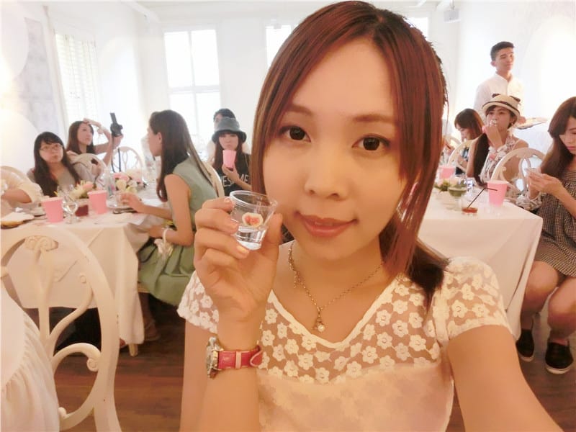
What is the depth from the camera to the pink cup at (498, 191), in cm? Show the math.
Edge pixels: (497, 180), (497, 205)
Physical size across the line of sight ≈ 11.1 cm
Apparent size = 205 − 180 = 25 px
Focal length ≈ 400 px
Distance = focal length × physical size / apparent size = 400 × 11.1 / 25 = 177.6 cm
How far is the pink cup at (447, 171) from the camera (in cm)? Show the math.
Edge pixels: (438, 171), (455, 171)
Physical size across the line of sight ≈ 10.0 cm
Apparent size = 455 − 438 = 17 px
Distance = focal length × physical size / apparent size = 400 × 10.0 / 17 = 235.3 cm
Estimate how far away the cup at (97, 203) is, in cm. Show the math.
Edge pixels: (97, 189), (97, 214)
Physical size across the line of sight ≈ 11.7 cm
Apparent size = 214 − 189 = 25 px
Distance = focal length × physical size / apparent size = 400 × 11.7 / 25 = 187.2 cm
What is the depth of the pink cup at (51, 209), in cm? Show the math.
Edge pixels: (52, 197), (52, 223)
Physical size across the line of sight ≈ 11.7 cm
Apparent size = 223 − 197 = 26 px
Distance = focal length × physical size / apparent size = 400 × 11.7 / 26 = 180.0 cm
